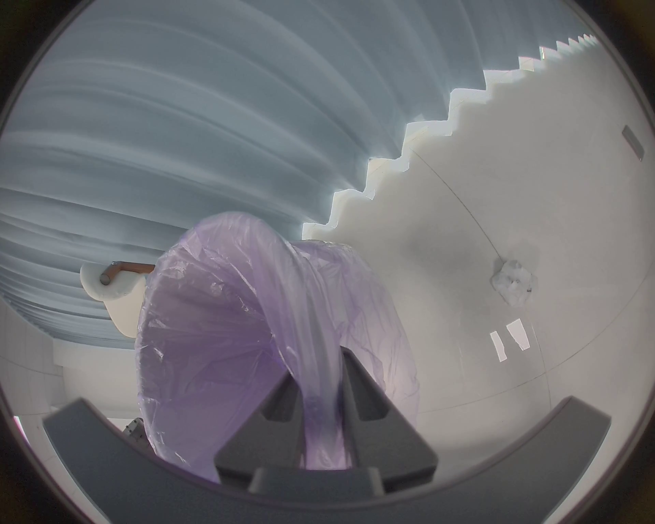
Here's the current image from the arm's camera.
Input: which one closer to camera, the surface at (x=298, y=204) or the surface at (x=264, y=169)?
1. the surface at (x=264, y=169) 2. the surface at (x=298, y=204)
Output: 1.
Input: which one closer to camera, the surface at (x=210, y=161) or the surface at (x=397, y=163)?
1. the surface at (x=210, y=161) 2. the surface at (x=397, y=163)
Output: 1.
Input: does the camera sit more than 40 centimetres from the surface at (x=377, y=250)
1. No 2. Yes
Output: 2.
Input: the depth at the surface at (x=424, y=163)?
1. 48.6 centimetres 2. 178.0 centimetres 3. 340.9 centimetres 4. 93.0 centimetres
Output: 1.
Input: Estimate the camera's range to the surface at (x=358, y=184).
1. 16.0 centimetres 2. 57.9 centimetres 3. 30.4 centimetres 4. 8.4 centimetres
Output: 2.
